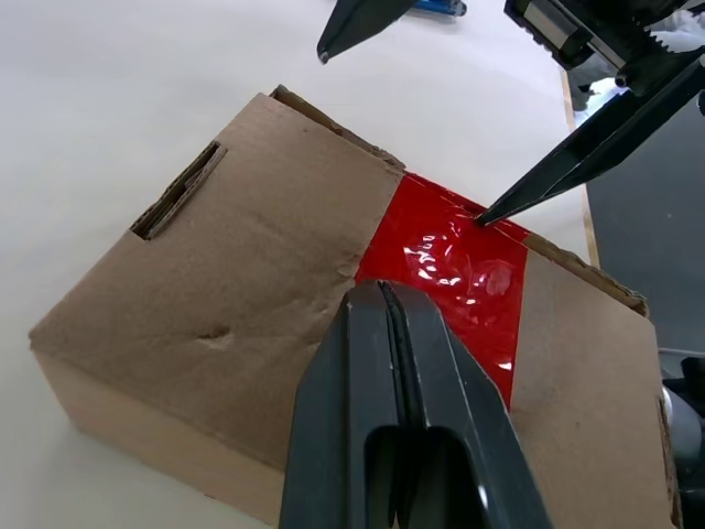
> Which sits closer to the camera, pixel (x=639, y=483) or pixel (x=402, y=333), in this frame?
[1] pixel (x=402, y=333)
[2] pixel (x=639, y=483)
1
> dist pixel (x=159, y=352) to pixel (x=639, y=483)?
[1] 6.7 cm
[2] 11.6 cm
2
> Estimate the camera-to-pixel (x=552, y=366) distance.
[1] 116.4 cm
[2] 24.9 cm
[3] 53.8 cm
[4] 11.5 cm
4
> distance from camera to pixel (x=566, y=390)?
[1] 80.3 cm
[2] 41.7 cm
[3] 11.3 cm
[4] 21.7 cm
3
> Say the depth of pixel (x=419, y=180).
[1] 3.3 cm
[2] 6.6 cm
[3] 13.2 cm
3
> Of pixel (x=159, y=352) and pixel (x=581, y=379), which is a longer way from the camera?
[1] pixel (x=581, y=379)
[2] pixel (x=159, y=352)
1
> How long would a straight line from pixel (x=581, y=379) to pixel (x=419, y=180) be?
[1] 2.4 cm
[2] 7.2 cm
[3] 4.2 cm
2
